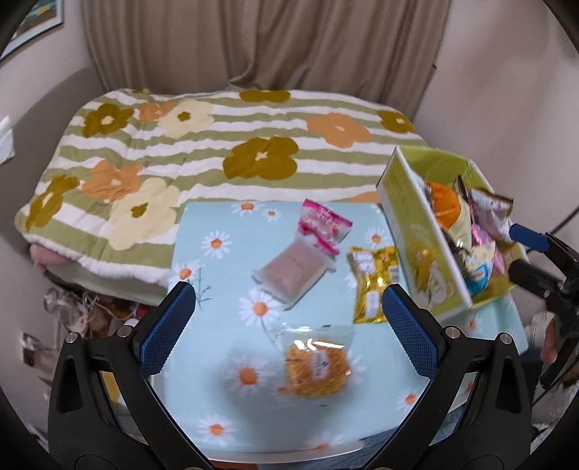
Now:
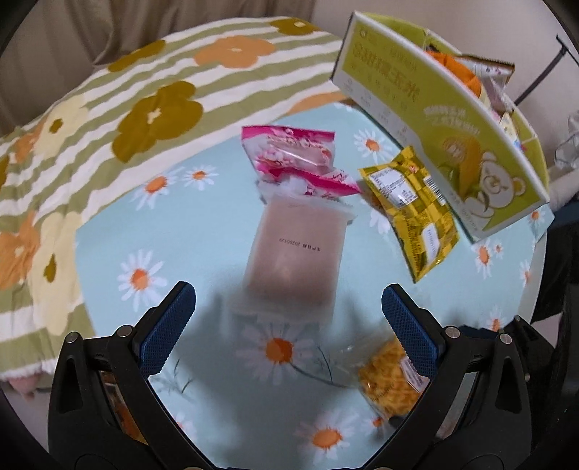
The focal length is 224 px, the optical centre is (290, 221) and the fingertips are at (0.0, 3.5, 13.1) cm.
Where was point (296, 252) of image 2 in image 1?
[294, 267]
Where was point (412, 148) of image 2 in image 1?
[395, 247]
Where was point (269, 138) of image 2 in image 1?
[311, 211]
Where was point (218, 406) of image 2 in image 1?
[212, 320]
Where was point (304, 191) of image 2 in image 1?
[314, 243]
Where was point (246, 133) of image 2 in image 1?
[305, 203]
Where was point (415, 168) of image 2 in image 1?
[386, 258]
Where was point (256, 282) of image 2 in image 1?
[268, 269]
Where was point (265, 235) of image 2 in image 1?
[285, 253]
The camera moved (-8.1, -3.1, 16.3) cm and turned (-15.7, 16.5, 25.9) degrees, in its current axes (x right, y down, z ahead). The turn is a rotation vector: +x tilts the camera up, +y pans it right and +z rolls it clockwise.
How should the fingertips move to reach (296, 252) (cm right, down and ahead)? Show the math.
In image 1: (294, 267)
Lens distortion: small
Corrected for the turn = (294, 267) rotated by (15.7, -16.5, -25.9) degrees = (237, 215)
Parallax in x = 237 − 296 = -59 px
Pixels from centre = 237 − 290 = -53 px
Depth = (focal length × move right − pixels from centre × move ahead) / parallax = (224 × (-8.1) − (-53) × 16.3) / (-59) = (-1814.4 − (-863.9)) / (-59) = -950.5 / (-59) = 16.1 cm
Right of the camera = (x − centre x) × depth / focal length = (296 − 290) × 16.1 / 224 = 0.4 cm
Down from the camera = (y − centre y) × depth / focal length = (252 − 221) × 16.1 / 224 = 2.2 cm
Offset = (right, down, depth) − fingertips = (0.4, 2.2, 16.1) − (0.0, 3.5, 13.1) = (0.4, -1.3, 3.0) cm
Between the fingers? no
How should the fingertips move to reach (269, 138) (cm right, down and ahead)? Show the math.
In image 1: (311, 211)
Lens distortion: too large to triangulate
Depth ≈ 18.0 cm
Right of the camera ≈ -1.7 cm
Down from the camera ≈ -7.0 cm
Offset = (right, down, depth) − fingertips = (-1.7, -7.0, 18.0) − (0.0, 3.5, 13.1) = (-1.7, -10.5, 4.9) cm
Between the fingers? no
